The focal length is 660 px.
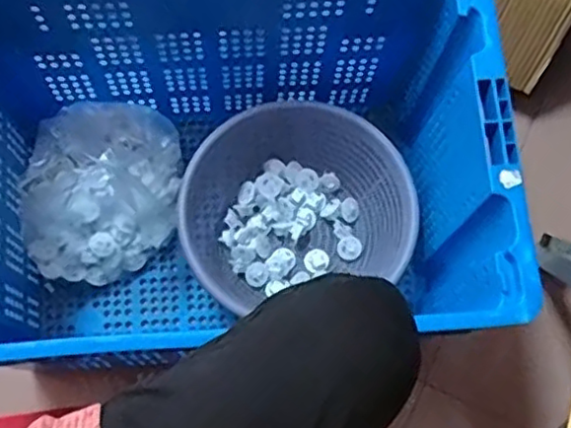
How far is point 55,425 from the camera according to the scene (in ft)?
1.480

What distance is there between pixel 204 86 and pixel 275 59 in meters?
0.107

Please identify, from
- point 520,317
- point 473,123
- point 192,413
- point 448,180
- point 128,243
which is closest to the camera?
point 192,413

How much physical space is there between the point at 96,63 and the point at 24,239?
23.8 cm

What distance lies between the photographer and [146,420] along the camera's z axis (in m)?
0.441

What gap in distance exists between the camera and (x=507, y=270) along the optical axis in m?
0.621

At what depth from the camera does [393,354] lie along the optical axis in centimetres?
46.5

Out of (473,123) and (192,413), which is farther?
(473,123)

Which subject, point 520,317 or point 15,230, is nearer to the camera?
point 520,317

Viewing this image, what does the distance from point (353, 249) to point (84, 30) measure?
0.435 m

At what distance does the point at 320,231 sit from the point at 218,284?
0.159 metres

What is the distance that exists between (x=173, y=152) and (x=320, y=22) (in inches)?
10.21

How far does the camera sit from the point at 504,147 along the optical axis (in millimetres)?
657

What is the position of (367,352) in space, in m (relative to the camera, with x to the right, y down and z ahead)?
(0.056, 0.096, 0.448)

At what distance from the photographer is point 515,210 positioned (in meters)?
0.631

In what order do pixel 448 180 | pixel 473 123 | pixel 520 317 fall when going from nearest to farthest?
pixel 520 317 → pixel 473 123 → pixel 448 180

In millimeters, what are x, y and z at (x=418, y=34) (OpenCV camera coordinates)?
(160, -214, 830)

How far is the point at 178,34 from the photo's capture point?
2.613 ft

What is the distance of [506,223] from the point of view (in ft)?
2.114

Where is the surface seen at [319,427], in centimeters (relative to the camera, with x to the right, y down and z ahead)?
(2.3, 14.5, 43.3)

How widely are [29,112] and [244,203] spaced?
308mm

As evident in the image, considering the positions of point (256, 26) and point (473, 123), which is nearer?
point (473, 123)

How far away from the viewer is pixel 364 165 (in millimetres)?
922
